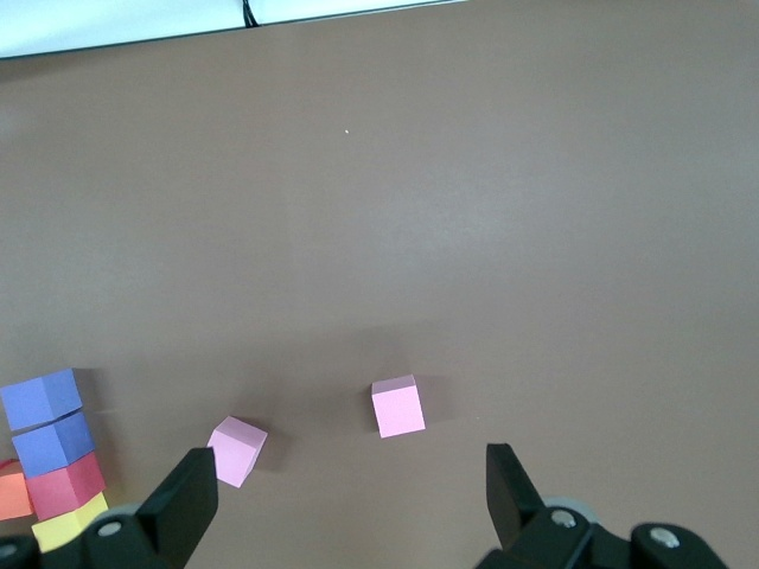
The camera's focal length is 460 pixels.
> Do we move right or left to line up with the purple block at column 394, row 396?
Right, I think.
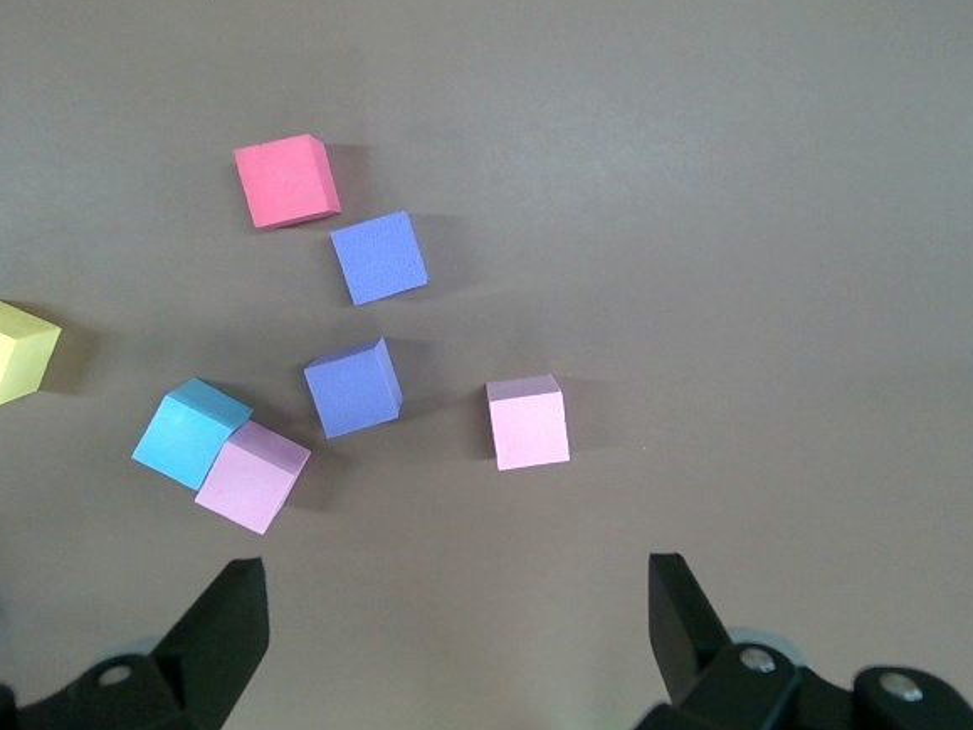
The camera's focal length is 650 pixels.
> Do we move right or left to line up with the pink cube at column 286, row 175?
Left, I think.
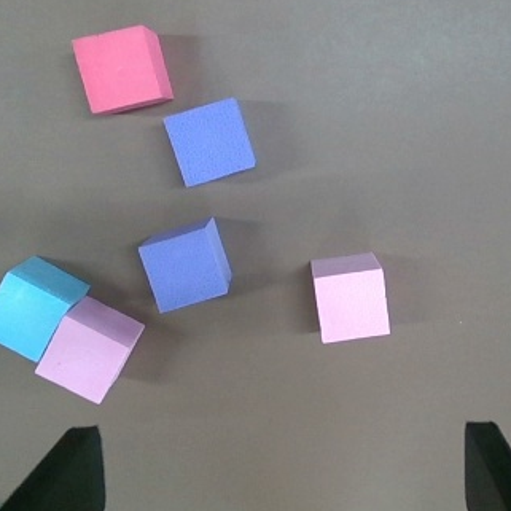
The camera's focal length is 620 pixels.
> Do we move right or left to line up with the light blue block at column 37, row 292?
Left, I think.
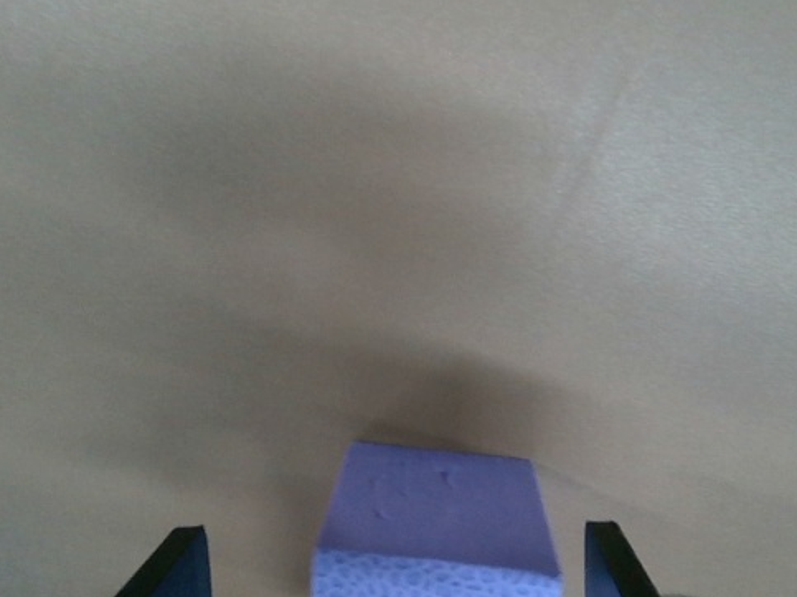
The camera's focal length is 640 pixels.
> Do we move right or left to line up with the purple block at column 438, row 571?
Right, I think.
